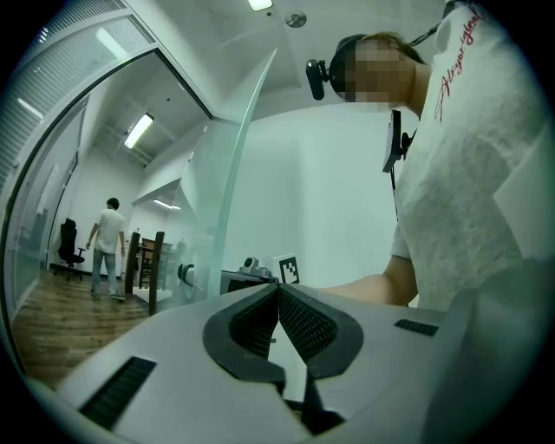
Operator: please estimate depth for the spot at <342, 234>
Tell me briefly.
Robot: The depth at the spot at <342, 234> is 0.641 m.
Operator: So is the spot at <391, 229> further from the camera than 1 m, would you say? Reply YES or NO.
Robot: NO
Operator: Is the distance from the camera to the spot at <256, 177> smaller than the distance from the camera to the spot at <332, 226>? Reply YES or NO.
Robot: NO
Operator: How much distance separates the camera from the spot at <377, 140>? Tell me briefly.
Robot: The spot at <377, 140> is at a depth of 0.715 m.
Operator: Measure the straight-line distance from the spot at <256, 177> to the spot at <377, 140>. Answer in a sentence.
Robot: In the real scene, the spot at <256, 177> and the spot at <377, 140> are separated by 0.932 m, point to point.
